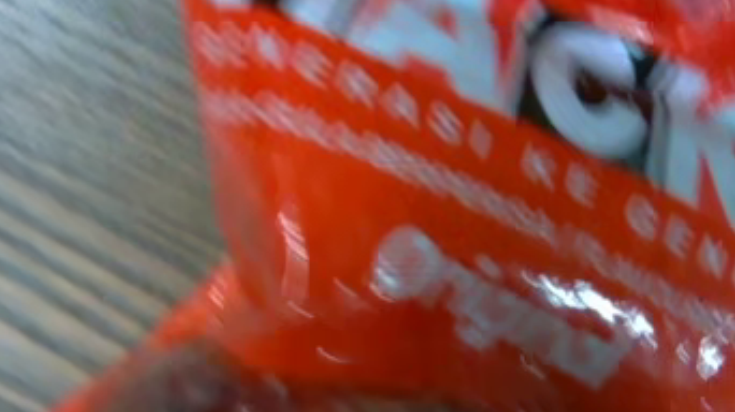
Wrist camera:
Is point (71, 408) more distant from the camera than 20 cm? No
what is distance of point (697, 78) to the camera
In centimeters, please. About 10.3 cm
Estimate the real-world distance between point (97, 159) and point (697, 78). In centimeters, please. About 9.3 cm
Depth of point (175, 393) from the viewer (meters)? About 0.111 m
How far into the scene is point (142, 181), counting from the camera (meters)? About 0.115 m
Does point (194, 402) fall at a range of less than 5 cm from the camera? No
